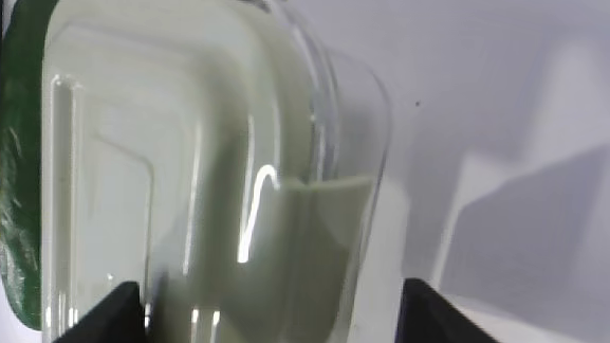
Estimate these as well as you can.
[request] Can you tell how far the lunch box at (209, 216) is from the camera, in inches? No need to be exact.
[reply] Its depth is about 4in.
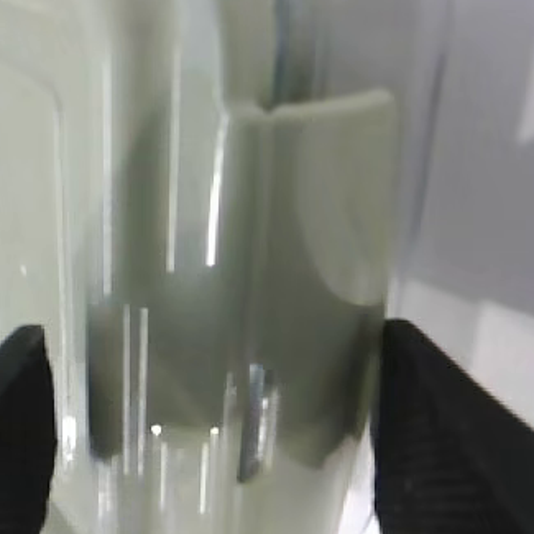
[request] Can you tell how far the lunch box at (179, 257) is from the camera, in inches? No need to be exact.
[reply] Its depth is about 4in.
